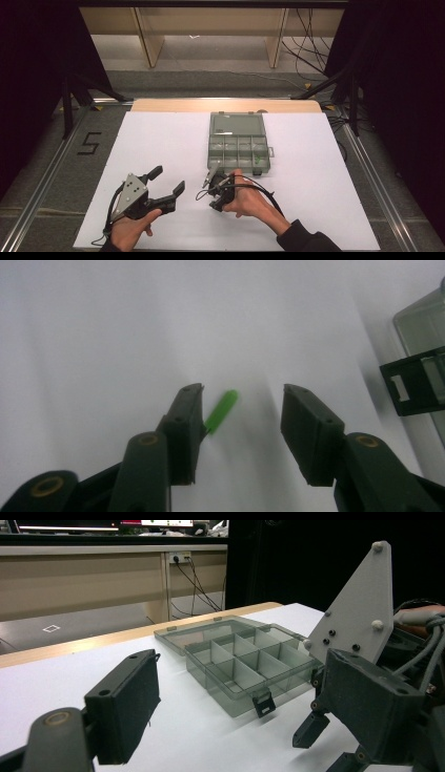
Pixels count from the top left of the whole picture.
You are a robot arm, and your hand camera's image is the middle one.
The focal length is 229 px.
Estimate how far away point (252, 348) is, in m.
0.124
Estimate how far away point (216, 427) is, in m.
0.117
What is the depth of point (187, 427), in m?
0.070
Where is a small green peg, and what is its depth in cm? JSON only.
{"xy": [222, 411], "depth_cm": 11.6}
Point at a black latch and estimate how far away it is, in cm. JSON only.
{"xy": [414, 383], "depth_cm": 10.4}
